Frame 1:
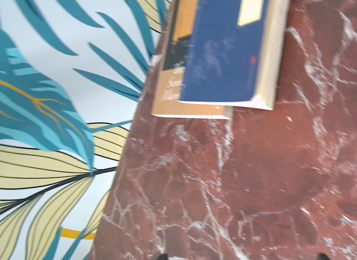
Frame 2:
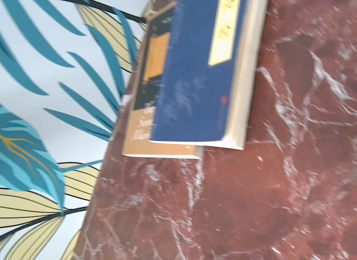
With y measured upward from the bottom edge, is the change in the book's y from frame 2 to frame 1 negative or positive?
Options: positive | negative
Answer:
positive
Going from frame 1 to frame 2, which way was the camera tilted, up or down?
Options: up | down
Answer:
up
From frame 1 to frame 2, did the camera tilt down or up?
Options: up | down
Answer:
up
